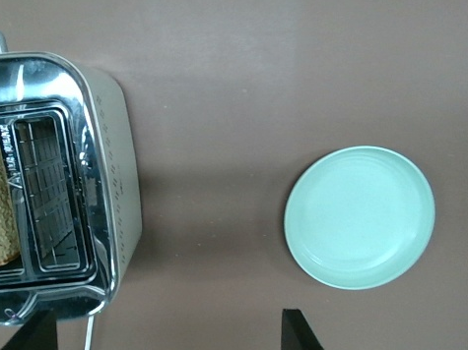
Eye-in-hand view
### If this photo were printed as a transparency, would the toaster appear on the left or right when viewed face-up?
left

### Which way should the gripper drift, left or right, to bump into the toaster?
left

